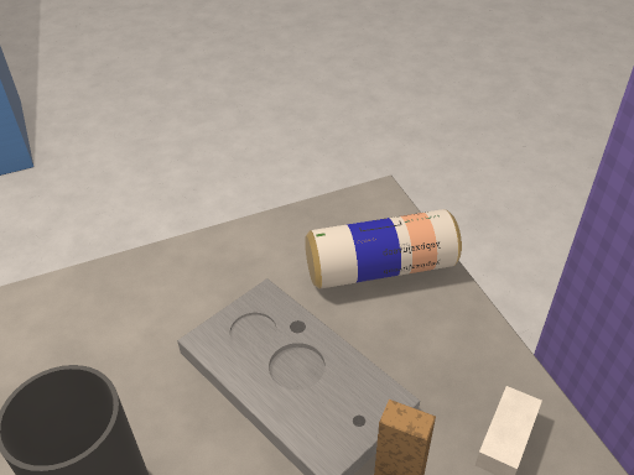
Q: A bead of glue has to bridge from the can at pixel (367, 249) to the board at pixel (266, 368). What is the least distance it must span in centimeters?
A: 2.5
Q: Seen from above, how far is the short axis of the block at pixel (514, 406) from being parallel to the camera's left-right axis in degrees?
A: 29
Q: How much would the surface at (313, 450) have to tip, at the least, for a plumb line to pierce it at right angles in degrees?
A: 0
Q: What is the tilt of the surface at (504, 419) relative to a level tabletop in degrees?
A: 0
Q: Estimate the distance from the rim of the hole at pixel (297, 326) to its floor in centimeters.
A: 1.4
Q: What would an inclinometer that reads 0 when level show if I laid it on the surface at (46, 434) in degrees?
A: 90
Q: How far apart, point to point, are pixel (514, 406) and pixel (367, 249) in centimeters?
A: 17.6
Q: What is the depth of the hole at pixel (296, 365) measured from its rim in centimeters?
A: 0.6
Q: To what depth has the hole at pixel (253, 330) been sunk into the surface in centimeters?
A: 0.3
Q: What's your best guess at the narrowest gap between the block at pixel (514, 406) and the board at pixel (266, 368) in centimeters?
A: 5.3
